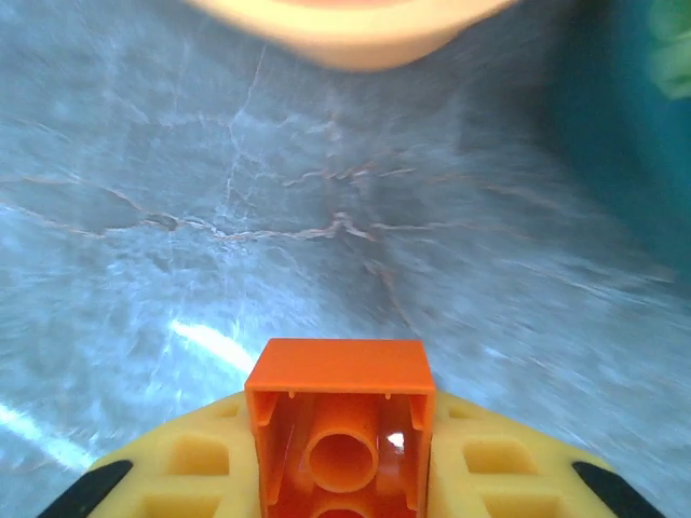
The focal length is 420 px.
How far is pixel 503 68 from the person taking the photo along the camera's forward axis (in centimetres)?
12.6

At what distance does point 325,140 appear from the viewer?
13.2 centimetres

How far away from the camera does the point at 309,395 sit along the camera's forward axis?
8.1 cm

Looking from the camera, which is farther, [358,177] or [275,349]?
[358,177]

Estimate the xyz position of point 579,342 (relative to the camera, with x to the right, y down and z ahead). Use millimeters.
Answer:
(76, 29, 139)

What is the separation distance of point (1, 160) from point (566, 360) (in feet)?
0.655

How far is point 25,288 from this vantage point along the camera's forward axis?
0.480 feet

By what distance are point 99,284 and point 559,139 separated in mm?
158

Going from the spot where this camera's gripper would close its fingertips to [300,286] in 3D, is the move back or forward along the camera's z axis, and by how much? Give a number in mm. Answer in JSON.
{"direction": "forward", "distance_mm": 47}

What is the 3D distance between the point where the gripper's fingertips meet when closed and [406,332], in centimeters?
5.2

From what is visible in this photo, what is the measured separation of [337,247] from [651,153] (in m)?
0.099

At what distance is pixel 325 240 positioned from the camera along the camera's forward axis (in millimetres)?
138

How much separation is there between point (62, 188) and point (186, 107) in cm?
5.1

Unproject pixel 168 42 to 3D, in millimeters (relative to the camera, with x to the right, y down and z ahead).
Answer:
(-56, -66, 130)

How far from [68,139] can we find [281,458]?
0.127 metres

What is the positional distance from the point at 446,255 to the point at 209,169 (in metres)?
0.081

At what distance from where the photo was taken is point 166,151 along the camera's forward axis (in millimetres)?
136

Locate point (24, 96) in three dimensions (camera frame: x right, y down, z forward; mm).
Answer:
(-105, -51, 135)

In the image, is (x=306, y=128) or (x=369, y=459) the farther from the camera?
(x=306, y=128)

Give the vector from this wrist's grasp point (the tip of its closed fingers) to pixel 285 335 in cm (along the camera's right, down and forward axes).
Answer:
(-2.2, -0.8, 5.1)

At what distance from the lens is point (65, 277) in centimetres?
14.5

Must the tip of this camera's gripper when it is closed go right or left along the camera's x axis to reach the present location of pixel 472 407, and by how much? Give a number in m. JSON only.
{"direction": "right", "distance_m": 0.024}

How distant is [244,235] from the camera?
0.139 metres

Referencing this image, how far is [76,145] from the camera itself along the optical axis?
0.137 meters

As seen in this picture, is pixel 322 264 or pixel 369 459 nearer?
pixel 369 459
